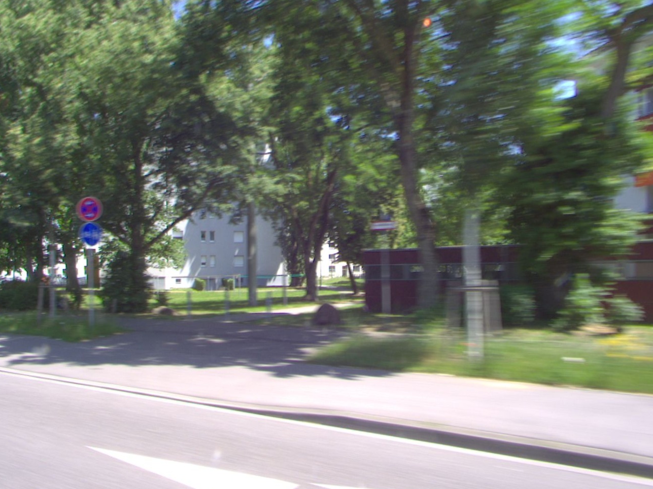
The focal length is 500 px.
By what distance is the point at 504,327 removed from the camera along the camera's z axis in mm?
11962

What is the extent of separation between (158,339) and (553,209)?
10.0 metres

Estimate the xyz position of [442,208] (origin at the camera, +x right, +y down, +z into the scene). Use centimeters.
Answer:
(505, -152, 2252)

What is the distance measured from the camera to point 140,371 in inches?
313

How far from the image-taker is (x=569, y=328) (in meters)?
11.4

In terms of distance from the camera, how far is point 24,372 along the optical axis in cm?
815

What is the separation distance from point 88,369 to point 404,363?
5.27m

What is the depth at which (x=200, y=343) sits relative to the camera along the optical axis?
1067cm

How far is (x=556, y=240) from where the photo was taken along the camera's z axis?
11749 mm

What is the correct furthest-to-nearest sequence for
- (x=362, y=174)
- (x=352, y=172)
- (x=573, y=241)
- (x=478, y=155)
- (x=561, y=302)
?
1. (x=362, y=174)
2. (x=352, y=172)
3. (x=561, y=302)
4. (x=573, y=241)
5. (x=478, y=155)

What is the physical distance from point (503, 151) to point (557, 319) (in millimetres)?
6690

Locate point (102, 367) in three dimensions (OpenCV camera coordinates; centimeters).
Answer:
(-390, 206, 831)

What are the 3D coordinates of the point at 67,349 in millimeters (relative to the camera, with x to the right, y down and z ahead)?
(-5492, 2139, 10090)

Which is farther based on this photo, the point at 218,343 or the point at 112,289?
the point at 112,289

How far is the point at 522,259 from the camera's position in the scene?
42.3ft

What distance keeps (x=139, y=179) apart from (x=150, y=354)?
12155mm

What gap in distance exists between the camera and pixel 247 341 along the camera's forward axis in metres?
10.9

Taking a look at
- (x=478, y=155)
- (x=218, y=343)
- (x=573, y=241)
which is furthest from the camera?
(x=573, y=241)

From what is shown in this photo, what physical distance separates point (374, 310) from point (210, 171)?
25.3 feet

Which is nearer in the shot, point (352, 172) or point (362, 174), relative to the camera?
point (352, 172)

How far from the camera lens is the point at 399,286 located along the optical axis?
57.1 ft

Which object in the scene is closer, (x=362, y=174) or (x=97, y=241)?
(x=97, y=241)

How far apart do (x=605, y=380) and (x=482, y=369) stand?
1.48 metres
